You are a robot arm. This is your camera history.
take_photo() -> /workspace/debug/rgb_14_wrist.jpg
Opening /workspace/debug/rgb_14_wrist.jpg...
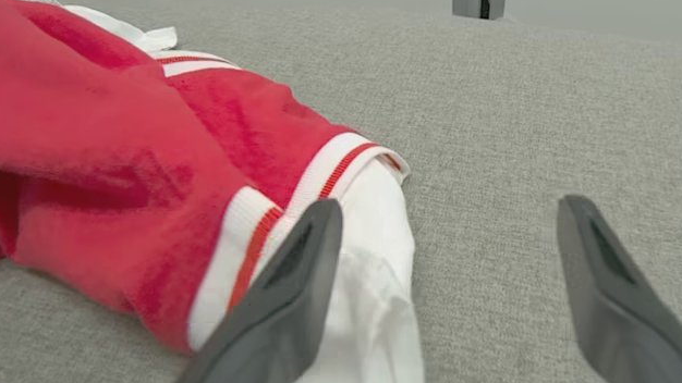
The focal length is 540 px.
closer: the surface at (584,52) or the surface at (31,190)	the surface at (31,190)
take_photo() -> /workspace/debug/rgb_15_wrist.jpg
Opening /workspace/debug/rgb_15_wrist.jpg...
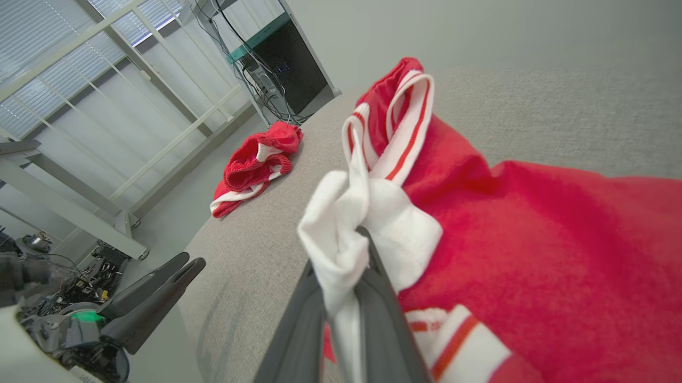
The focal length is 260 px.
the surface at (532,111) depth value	0.228 metres
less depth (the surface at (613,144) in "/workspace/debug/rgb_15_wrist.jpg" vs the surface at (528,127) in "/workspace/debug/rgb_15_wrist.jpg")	the surface at (613,144) in "/workspace/debug/rgb_15_wrist.jpg"
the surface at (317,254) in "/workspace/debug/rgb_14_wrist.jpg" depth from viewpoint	0.091 metres
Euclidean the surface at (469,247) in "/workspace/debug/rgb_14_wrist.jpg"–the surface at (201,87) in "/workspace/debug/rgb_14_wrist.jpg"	0.123 metres
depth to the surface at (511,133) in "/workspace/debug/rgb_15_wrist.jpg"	0.220 metres
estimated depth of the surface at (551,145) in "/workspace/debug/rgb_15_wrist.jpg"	0.187 metres
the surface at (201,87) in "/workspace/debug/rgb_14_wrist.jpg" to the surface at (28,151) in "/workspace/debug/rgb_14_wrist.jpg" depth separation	0.060 metres
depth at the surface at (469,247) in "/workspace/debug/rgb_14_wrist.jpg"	0.191 metres
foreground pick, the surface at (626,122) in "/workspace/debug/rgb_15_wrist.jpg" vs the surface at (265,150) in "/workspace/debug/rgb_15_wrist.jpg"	the surface at (626,122) in "/workspace/debug/rgb_15_wrist.jpg"
